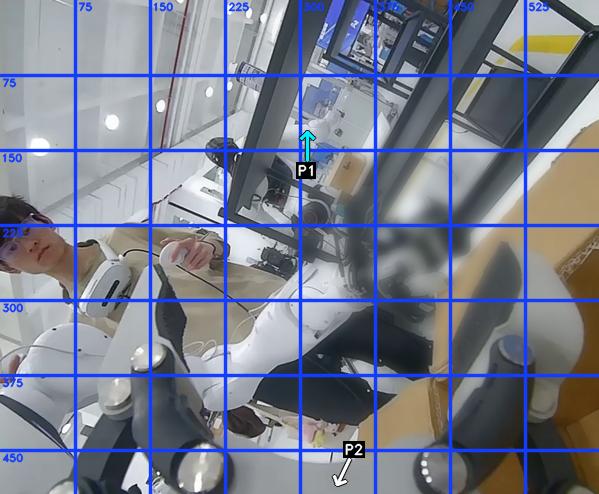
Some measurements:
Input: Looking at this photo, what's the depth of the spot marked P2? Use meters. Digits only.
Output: 0.060
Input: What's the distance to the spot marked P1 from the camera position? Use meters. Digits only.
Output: 1.499
